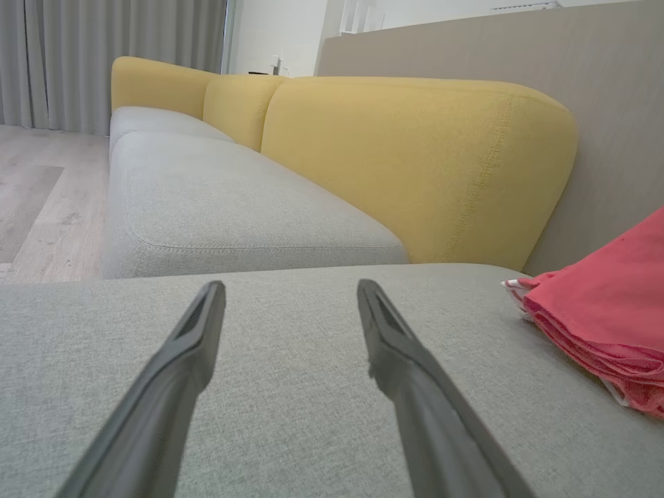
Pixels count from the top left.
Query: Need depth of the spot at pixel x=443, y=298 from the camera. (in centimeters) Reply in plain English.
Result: The spot at pixel x=443, y=298 lies at roughly 39.1 centimeters from the camera.
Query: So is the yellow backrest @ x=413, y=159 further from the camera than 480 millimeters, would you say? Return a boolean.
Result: true
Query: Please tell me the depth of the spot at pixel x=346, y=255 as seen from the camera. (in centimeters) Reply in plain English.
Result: In camera coordinates, the spot at pixel x=346, y=255 has a depth of 61.6 centimeters.
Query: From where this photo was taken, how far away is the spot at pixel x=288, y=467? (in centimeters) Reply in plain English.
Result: Seen from the camera, the spot at pixel x=288, y=467 lies at a depth of 15.5 centimeters.
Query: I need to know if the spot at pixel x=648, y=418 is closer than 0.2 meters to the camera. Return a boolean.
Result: false
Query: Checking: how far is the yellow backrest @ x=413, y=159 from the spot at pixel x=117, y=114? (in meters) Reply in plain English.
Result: The distance from the yellow backrest @ x=413, y=159 to the spot at pixel x=117, y=114 is 1.931 meters.
